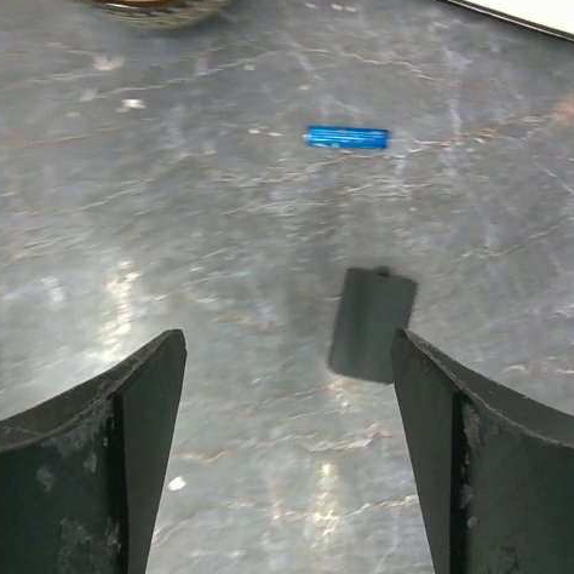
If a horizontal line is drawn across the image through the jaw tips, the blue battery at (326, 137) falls above it.
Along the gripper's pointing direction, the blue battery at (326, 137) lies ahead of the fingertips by 13 cm.
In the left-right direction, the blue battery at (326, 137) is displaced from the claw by 2 cm to the right.
